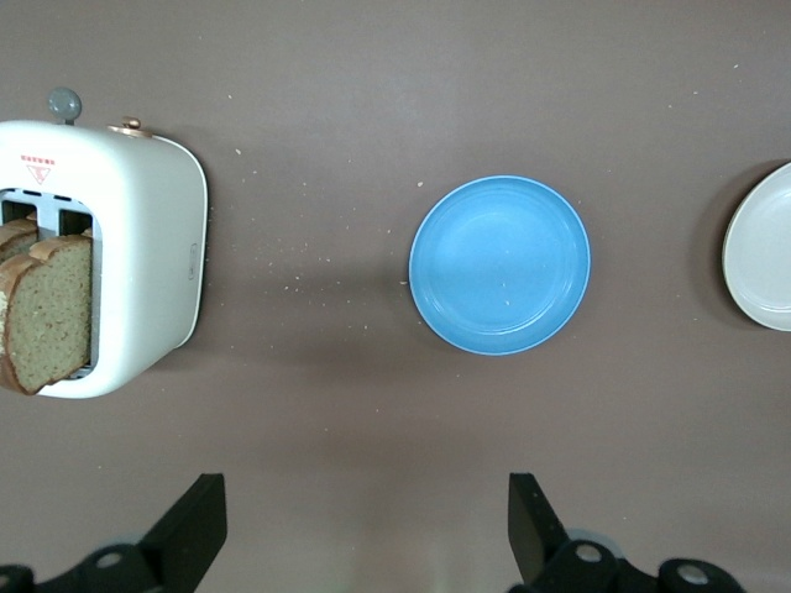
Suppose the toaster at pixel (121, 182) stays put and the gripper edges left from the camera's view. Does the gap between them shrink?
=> yes
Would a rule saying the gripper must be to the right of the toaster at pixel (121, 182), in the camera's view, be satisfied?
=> yes
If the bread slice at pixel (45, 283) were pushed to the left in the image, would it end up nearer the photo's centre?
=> no
